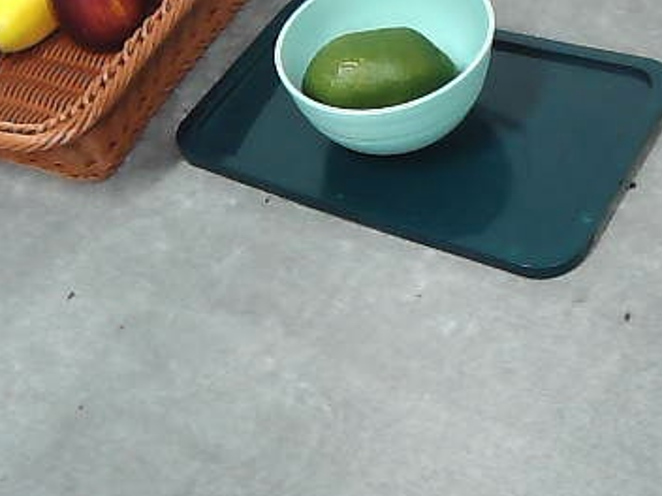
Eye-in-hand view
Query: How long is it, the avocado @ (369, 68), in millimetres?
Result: 80 mm.
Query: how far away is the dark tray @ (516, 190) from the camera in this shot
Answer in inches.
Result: 18.0 in.
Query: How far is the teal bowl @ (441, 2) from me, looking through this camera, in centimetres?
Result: 48.7 cm.
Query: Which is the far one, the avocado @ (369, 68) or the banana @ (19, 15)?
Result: The banana.
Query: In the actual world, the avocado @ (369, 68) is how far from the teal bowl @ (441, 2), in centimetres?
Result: 7.0 cm.
